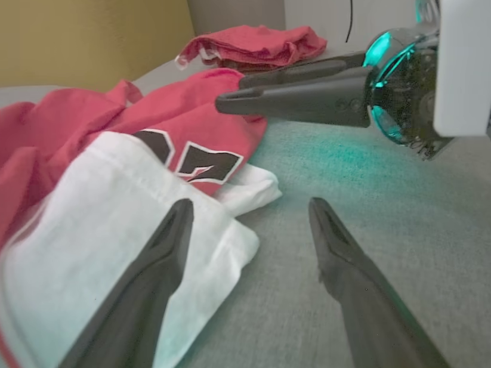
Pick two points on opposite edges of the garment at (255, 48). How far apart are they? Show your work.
Real size ≈ 18.8 cm
Edge pixels: (184, 48), (324, 48)
Size in the image = 324 - 184 = 140 px
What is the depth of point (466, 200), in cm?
18.8
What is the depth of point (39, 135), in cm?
22.1
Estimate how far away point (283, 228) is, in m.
0.175
